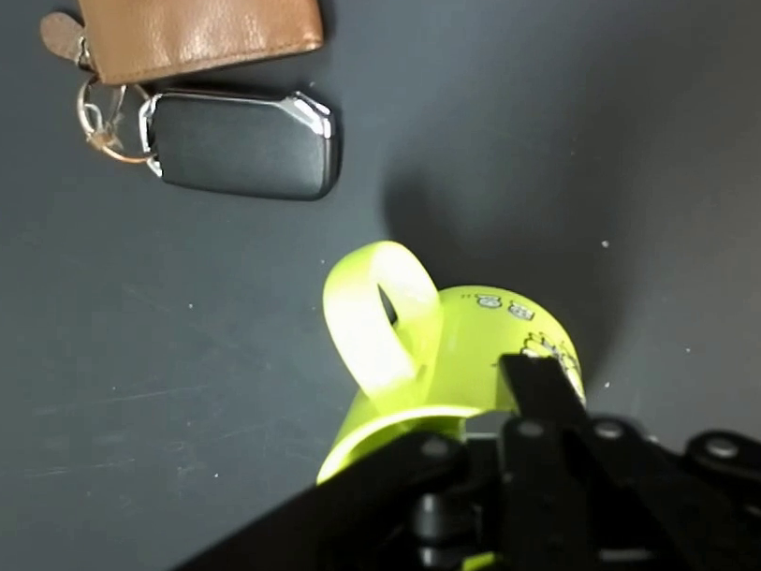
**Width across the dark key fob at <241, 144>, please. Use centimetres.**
4 centimetres

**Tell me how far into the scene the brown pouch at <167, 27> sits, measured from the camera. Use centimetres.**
22 centimetres

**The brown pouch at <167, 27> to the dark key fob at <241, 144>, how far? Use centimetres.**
4 centimetres

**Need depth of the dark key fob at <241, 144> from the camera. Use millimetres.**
250 millimetres

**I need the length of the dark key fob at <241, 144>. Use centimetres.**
7 centimetres

